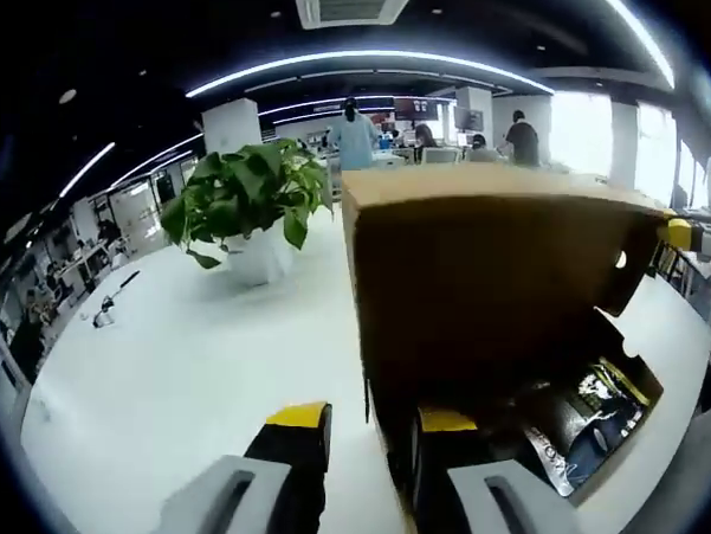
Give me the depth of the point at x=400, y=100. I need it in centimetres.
Roughly 259.6 cm
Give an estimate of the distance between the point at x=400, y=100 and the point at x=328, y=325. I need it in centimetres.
Roughly 317.7 cm
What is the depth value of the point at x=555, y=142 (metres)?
Roughly 3.189 m
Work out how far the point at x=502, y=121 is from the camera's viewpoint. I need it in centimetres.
Roughly 440.2 cm
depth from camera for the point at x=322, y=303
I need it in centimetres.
Roughly 42.8 cm
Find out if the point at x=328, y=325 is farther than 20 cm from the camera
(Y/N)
Y
